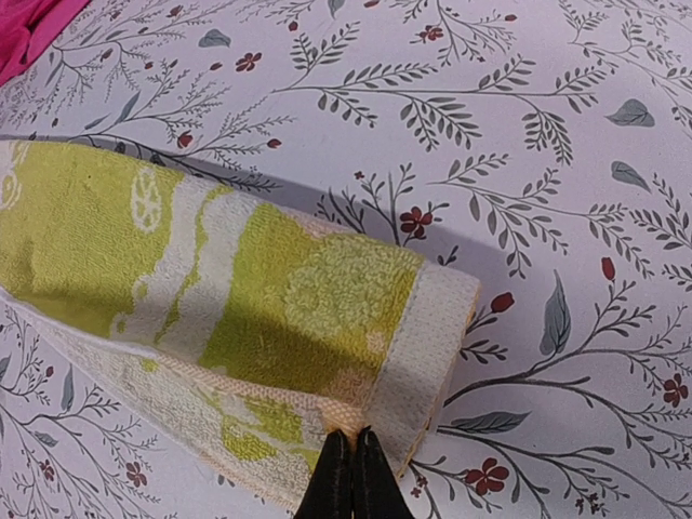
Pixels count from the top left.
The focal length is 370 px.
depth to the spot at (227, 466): 0.13m.
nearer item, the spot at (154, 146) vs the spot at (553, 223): The spot at (553, 223).
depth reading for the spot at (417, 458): 0.12m.
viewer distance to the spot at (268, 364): 0.14m.
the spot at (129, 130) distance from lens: 0.20m.
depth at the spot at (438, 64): 0.17m.
